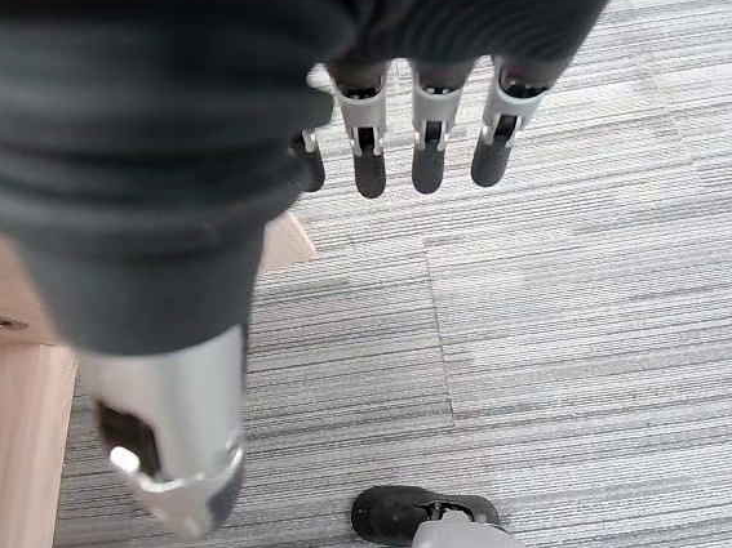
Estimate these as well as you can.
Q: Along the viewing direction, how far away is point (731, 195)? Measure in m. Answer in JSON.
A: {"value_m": 0.605}
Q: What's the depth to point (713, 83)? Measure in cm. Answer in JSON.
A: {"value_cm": 67.8}
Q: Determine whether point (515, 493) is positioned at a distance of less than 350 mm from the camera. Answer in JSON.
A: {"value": false}
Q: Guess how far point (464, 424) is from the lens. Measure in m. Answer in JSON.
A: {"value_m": 0.512}
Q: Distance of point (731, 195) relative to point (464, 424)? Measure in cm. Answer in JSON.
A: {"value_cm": 50.5}
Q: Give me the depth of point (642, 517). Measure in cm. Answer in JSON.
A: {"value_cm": 46.5}
